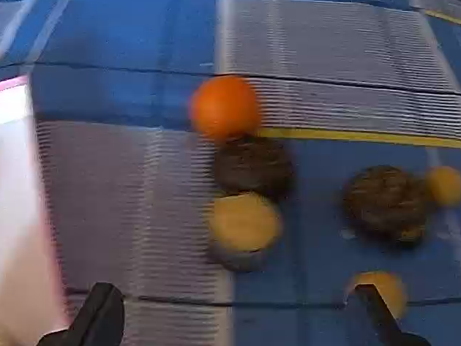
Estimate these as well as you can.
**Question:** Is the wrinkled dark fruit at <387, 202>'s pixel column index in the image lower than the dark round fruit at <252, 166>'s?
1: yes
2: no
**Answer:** 2

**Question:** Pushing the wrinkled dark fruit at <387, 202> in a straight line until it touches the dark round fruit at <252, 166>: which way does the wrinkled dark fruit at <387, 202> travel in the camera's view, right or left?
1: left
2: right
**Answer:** 1

